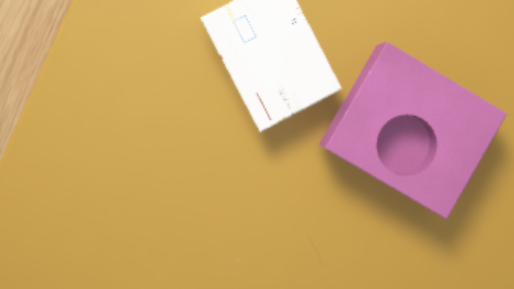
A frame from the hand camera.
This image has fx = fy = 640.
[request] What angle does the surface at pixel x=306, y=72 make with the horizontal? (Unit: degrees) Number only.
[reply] 0
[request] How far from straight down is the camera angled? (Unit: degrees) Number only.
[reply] 5
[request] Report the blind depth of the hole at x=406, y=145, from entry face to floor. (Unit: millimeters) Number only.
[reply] 11
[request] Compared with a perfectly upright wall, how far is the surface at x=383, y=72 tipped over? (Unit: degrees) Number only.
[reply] 90
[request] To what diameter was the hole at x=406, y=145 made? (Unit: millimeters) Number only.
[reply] 27
